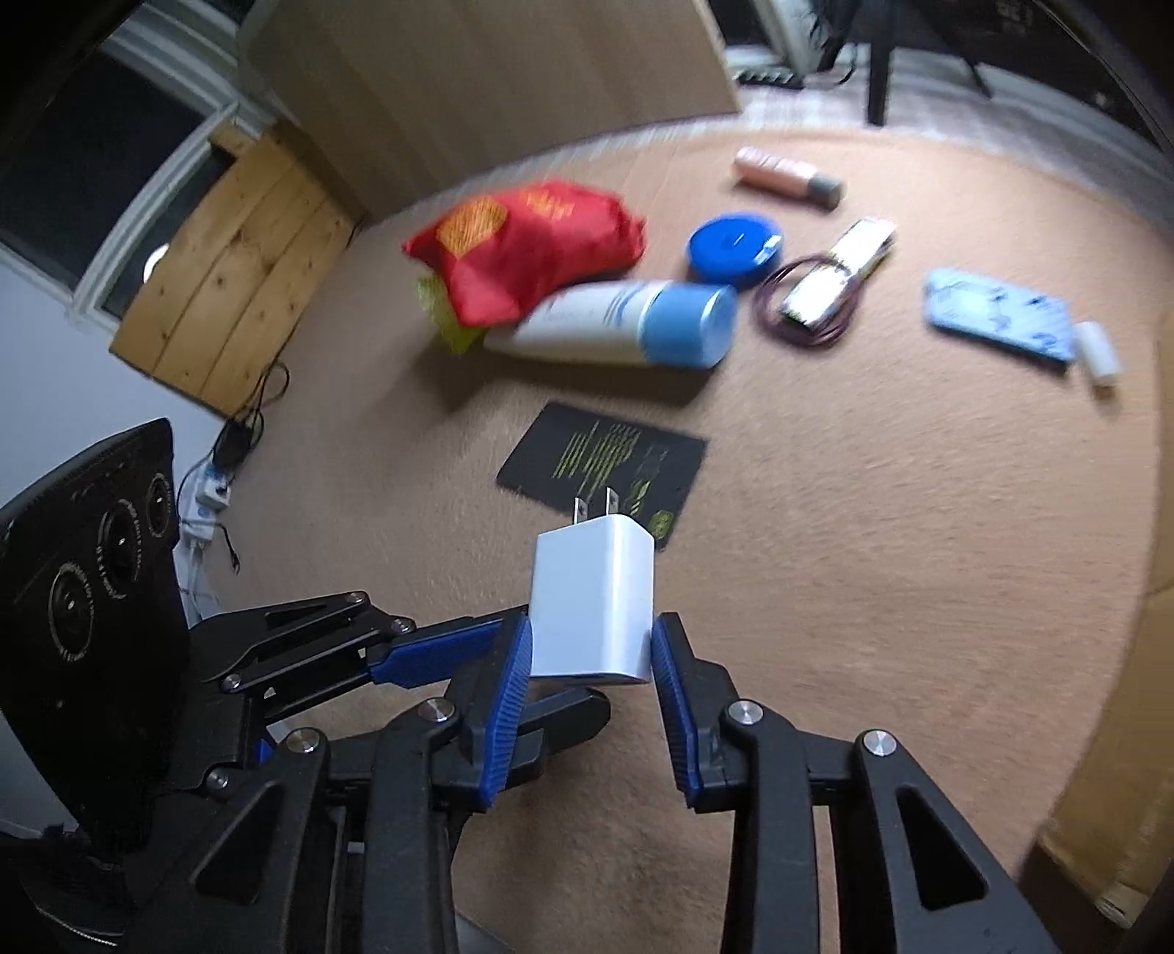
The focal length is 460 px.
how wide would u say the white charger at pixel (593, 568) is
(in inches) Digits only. 1.2
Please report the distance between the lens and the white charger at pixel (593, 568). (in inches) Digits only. 4.3
